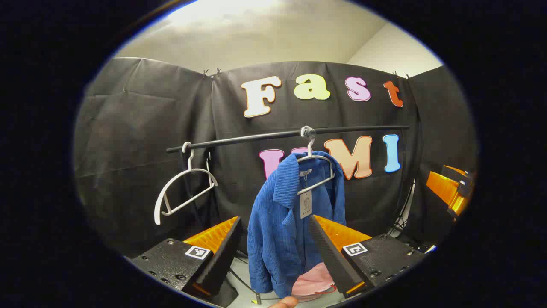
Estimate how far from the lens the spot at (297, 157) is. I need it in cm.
31.8 centimetres.
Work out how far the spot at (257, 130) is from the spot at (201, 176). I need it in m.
0.461 metres.
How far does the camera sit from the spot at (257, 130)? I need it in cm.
81.2 centimetres.
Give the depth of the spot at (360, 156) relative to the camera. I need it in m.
0.676 metres.
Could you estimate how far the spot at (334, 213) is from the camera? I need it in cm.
40.2 centimetres.
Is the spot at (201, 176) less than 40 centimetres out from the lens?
No.
